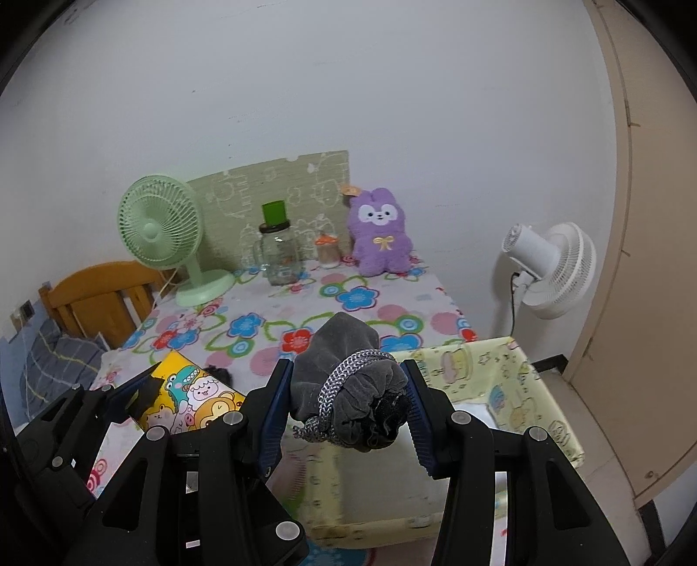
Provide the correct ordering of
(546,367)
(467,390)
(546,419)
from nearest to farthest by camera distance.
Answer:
(546,419), (467,390), (546,367)

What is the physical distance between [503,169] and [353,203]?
1.503 ft

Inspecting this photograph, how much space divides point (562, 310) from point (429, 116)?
1.962 feet

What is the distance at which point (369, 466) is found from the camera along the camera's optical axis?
0.742 ft

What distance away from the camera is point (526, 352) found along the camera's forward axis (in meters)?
0.990

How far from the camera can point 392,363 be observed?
9.8 centimetres

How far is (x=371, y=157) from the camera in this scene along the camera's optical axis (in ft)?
1.980

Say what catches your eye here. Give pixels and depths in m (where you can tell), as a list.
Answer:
- white fan (549, 265): 0.553 m
- grey drawstring pouch (348, 387): 0.090 m
- purple plush rabbit (381, 235): 0.577 m
- glass jar (279, 252)
- pale yellow fabric bin (500, 370): 0.240 m
- green fan (165, 243): 0.455 m

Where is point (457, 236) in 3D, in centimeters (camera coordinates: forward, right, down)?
(71.4, 31.9, -18.0)

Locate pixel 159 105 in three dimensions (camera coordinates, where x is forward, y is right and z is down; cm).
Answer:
(45.9, -51.9, -53.6)

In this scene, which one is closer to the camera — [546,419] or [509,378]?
[546,419]

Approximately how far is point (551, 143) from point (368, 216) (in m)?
0.667

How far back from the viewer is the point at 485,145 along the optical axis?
0.581m

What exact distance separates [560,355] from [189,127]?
176.3cm

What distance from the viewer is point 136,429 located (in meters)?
0.266

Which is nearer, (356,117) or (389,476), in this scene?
(389,476)

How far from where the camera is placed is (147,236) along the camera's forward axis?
0.429m

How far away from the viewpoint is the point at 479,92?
498mm
